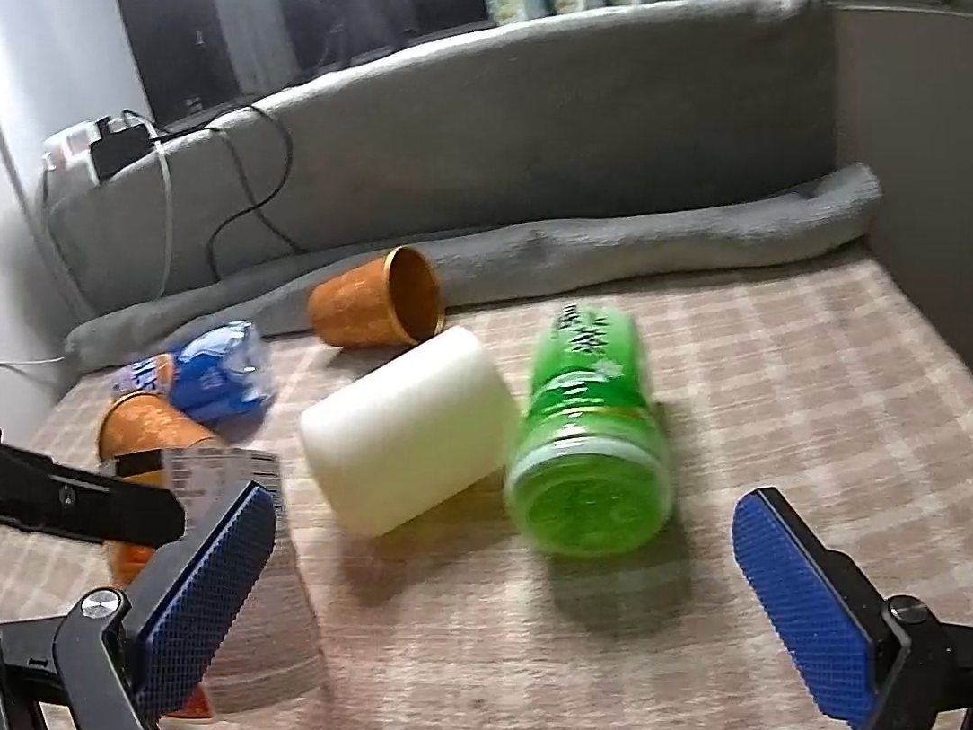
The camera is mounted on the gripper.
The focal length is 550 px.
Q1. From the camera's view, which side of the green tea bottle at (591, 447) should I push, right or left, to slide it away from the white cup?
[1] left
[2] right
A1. 1

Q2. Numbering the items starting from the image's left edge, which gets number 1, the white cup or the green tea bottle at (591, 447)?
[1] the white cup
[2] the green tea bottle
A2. 1

